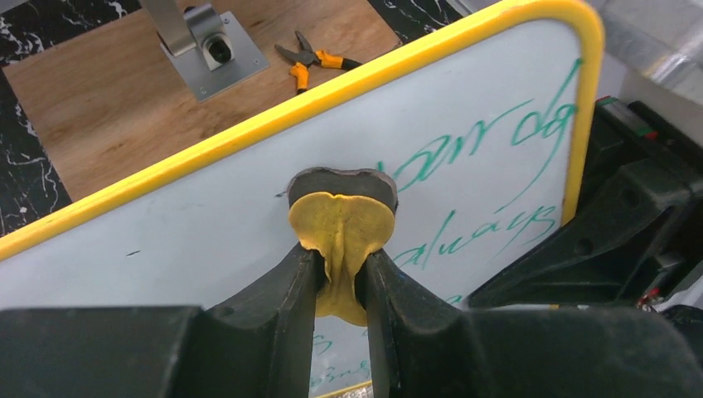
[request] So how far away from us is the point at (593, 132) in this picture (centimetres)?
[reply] 15.6 cm.
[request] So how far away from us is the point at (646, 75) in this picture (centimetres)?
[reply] 11.1 cm.
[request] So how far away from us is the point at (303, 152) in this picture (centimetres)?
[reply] 11.7 cm.
